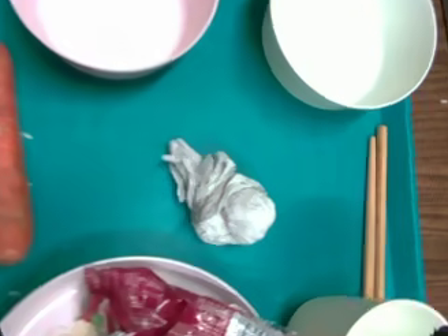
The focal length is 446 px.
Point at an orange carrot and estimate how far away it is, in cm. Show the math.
Pixel: (3, 156)
Endpoints: (4, 45), (4, 264)
Size in the image = 264 - 45 = 219 px
Actual size ≈ 12.8 cm
Distance = focal length × actual size / size in the image = 446 × 12.8 / 219 = 26.1 cm
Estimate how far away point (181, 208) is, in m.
0.288
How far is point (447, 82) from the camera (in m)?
0.354
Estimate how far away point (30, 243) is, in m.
0.247
